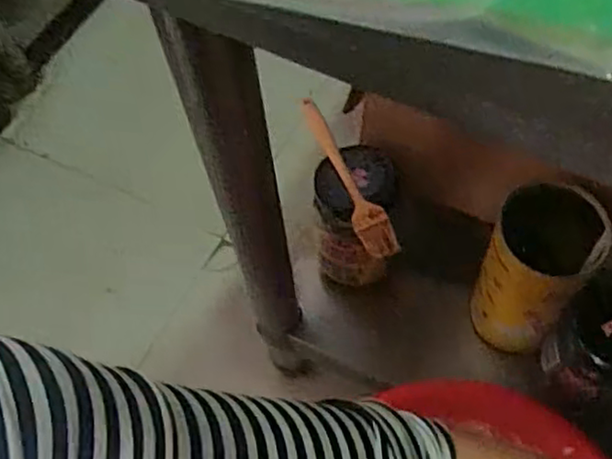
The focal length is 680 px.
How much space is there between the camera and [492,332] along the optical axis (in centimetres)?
70.6

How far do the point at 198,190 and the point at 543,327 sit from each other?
1.758 ft

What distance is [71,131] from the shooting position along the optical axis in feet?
3.462

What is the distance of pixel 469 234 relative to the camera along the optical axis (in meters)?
0.802

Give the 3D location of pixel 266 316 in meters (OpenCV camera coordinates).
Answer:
(-0.038, 0.088, 0.692)

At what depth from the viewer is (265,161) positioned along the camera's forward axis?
483 mm

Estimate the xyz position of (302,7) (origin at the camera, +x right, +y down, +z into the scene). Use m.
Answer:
(0.000, -0.059, 0.185)

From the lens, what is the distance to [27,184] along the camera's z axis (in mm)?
1078

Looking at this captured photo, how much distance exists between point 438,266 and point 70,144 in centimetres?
57.8

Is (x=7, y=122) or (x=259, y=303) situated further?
(x=7, y=122)

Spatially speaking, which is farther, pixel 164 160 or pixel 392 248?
pixel 164 160

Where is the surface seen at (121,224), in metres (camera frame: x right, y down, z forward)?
(-0.272, -0.006, 1.060)

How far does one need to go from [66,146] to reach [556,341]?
2.506ft

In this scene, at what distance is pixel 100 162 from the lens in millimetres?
1052

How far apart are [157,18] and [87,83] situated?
757 millimetres

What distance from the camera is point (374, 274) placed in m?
0.723

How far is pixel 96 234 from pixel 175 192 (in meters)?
0.155

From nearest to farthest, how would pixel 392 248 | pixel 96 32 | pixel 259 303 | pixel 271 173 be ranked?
1. pixel 271 173
2. pixel 392 248
3. pixel 259 303
4. pixel 96 32

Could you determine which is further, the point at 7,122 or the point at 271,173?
the point at 7,122

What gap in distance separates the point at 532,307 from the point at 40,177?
76.6cm

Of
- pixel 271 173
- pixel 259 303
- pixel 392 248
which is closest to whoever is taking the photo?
pixel 271 173

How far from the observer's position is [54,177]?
1.069 meters

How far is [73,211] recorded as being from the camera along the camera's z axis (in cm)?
107.6
